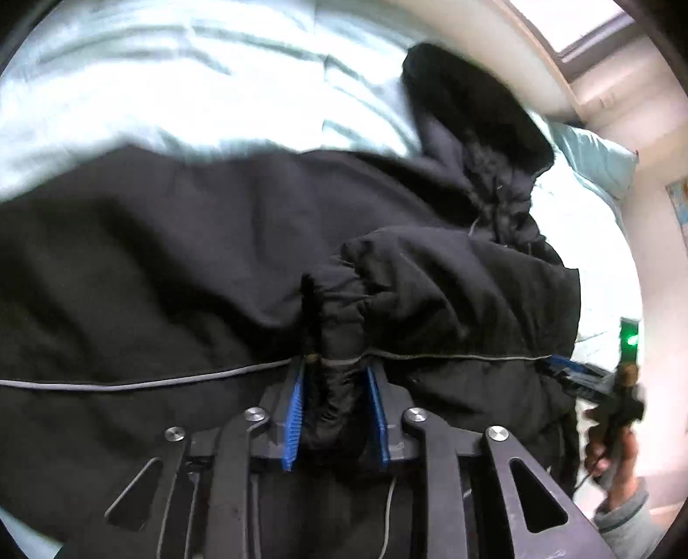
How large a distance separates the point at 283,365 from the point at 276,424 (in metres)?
0.04

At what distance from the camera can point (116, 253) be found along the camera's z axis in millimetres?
85

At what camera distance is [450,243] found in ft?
0.41

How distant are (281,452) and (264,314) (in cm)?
6.0

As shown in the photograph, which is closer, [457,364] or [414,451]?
[414,451]

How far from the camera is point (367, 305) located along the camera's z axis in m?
0.10

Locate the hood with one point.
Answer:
(468,122)

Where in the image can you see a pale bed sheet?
(146, 73)

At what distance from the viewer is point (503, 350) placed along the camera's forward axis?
0.14 m

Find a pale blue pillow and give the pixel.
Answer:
[599, 156]

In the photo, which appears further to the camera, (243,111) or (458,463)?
(243,111)

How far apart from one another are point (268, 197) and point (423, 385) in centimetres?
12.2

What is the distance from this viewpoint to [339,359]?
0.10m

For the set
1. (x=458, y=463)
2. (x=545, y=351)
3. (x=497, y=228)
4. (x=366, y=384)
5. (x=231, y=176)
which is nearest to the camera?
(x=458, y=463)

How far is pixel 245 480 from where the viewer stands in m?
0.05

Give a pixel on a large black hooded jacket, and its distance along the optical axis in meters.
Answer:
[177,265], 0.096 meters

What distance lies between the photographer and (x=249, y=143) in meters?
0.13

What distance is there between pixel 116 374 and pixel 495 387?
0.20 meters

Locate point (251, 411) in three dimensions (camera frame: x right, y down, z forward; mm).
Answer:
(-29, 41, 74)

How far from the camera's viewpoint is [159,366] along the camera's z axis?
0.285ft

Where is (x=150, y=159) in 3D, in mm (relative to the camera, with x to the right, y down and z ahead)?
(-96, -62, 100)
